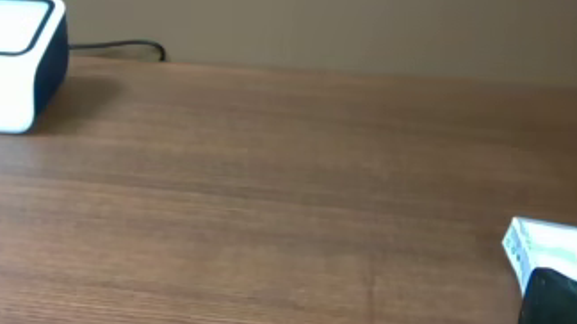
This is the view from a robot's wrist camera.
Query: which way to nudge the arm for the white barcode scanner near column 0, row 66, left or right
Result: left
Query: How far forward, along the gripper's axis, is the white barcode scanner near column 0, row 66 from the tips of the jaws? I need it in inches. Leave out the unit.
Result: 14.3
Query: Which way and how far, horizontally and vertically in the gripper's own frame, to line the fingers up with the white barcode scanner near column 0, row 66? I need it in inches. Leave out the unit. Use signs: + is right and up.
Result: [-7.9, -4.5]
